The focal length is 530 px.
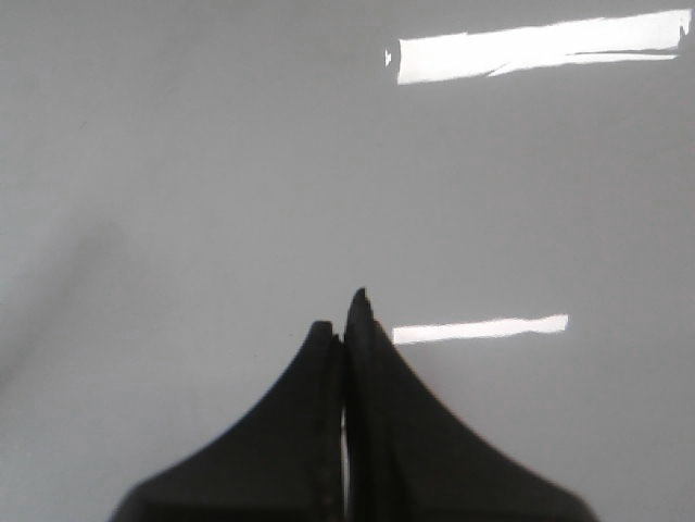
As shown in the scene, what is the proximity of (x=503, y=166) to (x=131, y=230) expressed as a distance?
31.9 centimetres

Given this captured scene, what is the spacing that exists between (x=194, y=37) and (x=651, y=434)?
500mm

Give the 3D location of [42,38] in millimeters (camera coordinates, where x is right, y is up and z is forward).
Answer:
(-275, 178, 483)

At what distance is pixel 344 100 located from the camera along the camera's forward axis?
0.47 metres

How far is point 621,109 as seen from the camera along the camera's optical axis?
46.2cm

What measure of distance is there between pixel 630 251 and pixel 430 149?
0.599 feet

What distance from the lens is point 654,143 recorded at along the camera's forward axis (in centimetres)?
45.5

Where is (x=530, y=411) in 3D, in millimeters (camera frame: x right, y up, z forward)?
(142, -136, 417)

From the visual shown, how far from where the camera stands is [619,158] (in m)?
0.45

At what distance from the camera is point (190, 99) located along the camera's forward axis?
1.548 ft

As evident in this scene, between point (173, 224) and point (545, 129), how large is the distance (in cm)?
32.8

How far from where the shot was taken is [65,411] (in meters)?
0.42

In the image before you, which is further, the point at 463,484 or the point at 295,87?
the point at 295,87

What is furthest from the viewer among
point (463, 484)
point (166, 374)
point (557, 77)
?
point (557, 77)

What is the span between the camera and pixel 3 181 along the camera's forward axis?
46.1 centimetres

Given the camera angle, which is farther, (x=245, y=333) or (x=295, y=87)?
(x=295, y=87)

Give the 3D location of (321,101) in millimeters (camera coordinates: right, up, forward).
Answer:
(-23, 119, 469)

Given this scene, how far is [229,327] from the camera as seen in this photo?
43.5 cm

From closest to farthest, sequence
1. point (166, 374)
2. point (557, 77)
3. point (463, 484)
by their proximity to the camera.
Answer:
point (463, 484), point (166, 374), point (557, 77)

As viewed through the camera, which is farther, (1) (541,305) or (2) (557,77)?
(2) (557,77)

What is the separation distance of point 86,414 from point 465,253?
33.0 cm

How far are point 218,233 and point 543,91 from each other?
306 mm

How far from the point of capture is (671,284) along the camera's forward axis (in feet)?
1.42
